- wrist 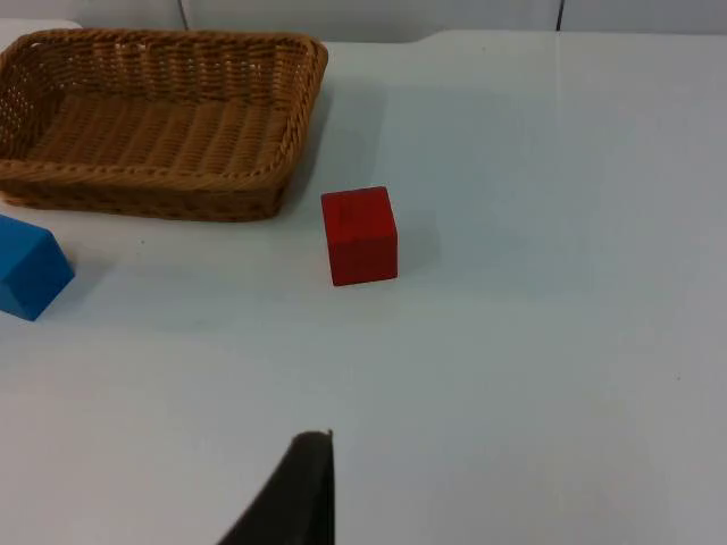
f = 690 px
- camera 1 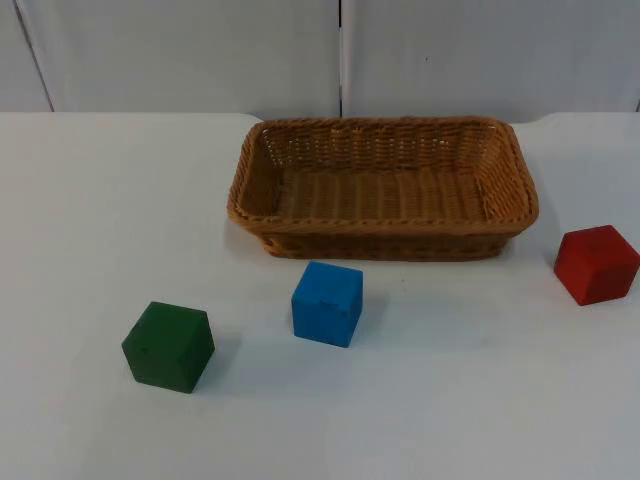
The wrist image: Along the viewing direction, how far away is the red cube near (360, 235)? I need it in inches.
18.6 inches
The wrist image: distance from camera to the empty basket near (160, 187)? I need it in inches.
19.7 inches
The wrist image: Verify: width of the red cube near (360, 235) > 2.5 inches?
no
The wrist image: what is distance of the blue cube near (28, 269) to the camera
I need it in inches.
19.0 inches
